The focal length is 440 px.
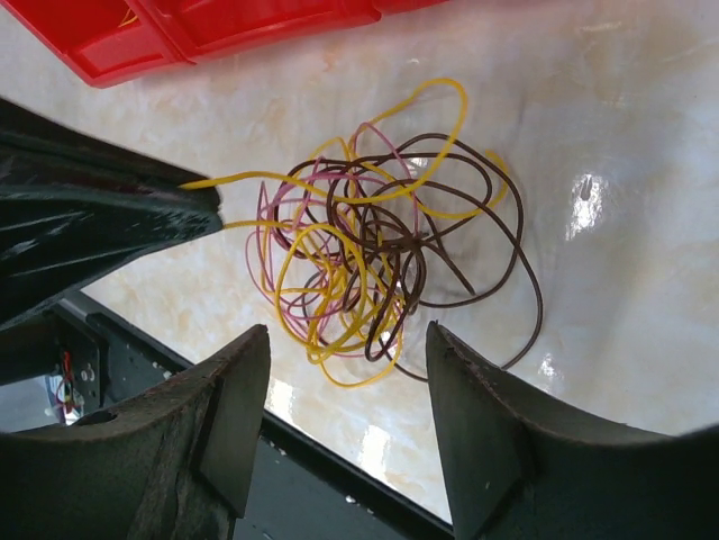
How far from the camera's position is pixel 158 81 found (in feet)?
1.003

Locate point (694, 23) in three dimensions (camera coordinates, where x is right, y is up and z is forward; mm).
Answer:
(102, 76, 133)

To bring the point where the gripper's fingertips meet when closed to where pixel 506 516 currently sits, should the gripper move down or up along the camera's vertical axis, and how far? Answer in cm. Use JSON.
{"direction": "down", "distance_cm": 2.1}

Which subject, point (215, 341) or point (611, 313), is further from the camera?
point (215, 341)

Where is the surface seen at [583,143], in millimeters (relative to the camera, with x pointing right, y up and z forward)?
(79, 46, 154)

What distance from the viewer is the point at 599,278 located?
6.16 inches

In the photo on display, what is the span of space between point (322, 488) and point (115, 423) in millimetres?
212

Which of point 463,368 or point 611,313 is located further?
point 611,313

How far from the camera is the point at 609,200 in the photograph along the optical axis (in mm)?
152

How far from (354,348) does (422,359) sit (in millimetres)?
37

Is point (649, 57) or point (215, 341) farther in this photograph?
point (215, 341)

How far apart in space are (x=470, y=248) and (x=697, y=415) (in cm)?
9.6

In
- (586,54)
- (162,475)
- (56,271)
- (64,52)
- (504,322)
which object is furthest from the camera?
(64,52)

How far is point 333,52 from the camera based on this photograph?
21.4 cm

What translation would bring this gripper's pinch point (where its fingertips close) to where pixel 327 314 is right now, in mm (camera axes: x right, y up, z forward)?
(-13, -1, 76)

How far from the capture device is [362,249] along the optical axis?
188 millimetres

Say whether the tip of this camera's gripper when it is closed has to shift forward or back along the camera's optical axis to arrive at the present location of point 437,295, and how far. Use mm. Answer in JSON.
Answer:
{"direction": "forward", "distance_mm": 47}

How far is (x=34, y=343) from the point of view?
42.1 centimetres

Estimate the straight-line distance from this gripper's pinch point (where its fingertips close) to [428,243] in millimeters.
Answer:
63

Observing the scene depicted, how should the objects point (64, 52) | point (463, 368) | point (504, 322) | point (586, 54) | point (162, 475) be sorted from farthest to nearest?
point (64, 52)
point (504, 322)
point (586, 54)
point (463, 368)
point (162, 475)

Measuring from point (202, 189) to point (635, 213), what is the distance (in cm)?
14.1

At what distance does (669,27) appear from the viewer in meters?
0.136

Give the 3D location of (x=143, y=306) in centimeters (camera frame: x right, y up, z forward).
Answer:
(-17.7, -2.7, 35.9)

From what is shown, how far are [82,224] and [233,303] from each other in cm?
17.3

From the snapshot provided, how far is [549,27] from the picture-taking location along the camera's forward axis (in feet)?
0.512

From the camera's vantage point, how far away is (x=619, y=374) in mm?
156

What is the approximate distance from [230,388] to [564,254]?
12.7cm
